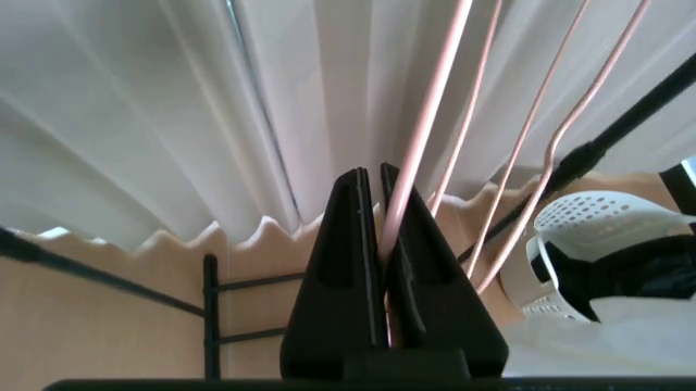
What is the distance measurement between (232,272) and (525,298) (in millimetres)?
932

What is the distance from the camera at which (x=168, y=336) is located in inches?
45.00

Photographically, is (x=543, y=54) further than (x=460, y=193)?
No

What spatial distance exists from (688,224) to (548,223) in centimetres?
33.3

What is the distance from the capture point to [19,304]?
118.6cm

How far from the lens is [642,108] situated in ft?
1.48

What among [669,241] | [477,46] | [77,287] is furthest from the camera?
[77,287]

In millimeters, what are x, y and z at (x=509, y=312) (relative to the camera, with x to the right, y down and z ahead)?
(540, 380, 1145)

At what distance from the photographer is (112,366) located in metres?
1.09

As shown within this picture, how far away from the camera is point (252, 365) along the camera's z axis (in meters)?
1.07

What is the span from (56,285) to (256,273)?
0.71m

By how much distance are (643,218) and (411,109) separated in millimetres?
751

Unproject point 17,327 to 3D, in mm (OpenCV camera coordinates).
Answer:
(-1069, 431, 1149)

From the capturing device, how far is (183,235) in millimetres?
1194

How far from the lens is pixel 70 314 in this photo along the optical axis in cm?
117.7

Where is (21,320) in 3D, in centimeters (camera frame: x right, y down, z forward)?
(-106.9, 41.4, 115.9)

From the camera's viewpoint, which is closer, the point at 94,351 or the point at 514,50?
the point at 514,50

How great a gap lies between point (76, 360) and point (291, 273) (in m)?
0.72

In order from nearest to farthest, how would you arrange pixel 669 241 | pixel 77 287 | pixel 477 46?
pixel 477 46 → pixel 669 241 → pixel 77 287

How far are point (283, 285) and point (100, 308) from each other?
2.059ft

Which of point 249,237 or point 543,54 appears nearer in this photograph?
point 543,54

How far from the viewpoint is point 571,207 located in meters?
1.05

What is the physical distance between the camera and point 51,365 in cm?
109.3
